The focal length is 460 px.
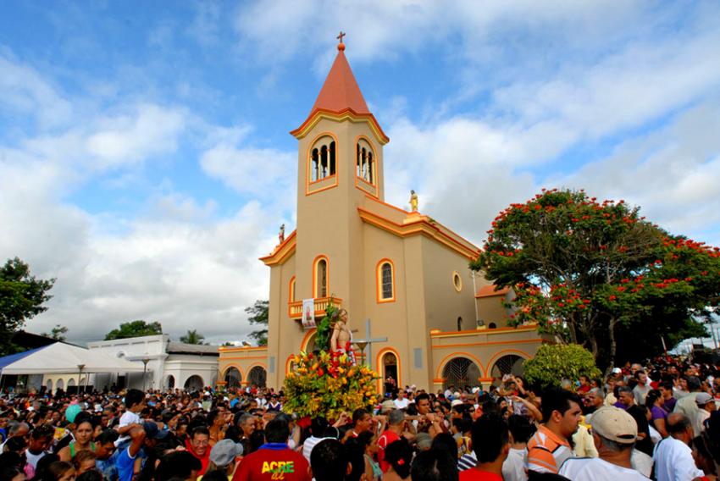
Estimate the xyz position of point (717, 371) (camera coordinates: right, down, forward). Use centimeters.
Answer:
(914, 334, 1183)

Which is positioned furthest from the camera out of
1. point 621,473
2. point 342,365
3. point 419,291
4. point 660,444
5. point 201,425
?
point 419,291

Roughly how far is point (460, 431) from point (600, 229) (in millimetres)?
13022

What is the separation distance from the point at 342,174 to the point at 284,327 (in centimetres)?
837

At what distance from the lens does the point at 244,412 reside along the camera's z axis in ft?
20.7

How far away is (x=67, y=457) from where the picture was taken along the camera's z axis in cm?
486

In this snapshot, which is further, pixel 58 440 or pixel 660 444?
pixel 58 440

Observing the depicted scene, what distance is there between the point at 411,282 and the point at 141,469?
55.9 ft

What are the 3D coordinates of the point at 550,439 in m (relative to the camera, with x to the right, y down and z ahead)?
(1.47, 1.54, 3.59)

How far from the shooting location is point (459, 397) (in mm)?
11500

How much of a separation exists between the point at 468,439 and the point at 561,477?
371cm

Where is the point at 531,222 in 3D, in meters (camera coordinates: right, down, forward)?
(6.61, -0.70, 17.86)

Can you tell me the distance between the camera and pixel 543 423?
385 cm

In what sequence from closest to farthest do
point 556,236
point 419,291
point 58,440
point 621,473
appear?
point 621,473, point 58,440, point 556,236, point 419,291

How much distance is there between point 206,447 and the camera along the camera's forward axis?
4.92m

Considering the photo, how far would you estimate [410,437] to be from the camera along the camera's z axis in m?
5.45

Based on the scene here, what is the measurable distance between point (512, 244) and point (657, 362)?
13729 millimetres

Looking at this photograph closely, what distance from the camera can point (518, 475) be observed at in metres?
3.81

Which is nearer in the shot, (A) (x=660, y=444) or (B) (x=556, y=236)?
(A) (x=660, y=444)

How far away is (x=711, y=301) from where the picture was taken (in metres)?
16.2

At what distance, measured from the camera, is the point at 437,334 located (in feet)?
66.7

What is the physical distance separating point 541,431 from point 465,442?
7.10ft
